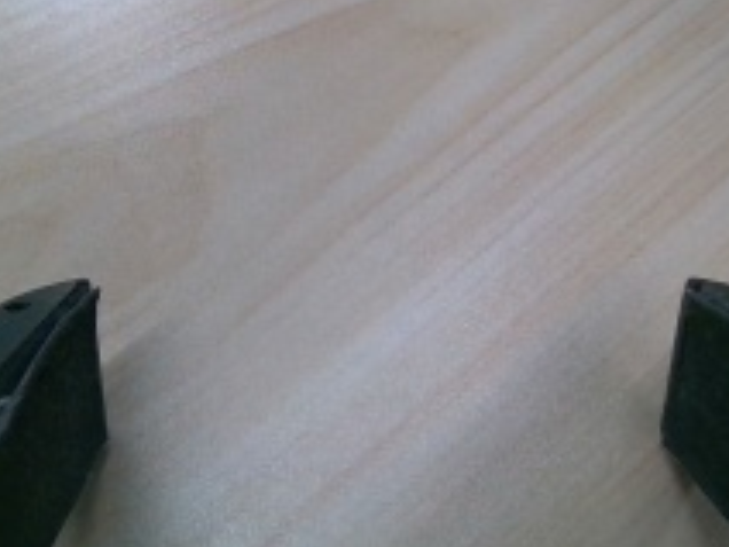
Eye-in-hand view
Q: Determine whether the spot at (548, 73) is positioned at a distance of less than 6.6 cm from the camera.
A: no
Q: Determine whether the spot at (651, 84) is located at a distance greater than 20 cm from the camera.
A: no
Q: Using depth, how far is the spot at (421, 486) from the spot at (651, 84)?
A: ~9 cm
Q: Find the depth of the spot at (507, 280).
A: ~12 cm
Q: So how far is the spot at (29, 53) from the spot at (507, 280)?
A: ~9 cm
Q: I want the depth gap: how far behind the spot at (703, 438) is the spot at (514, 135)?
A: ~4 cm
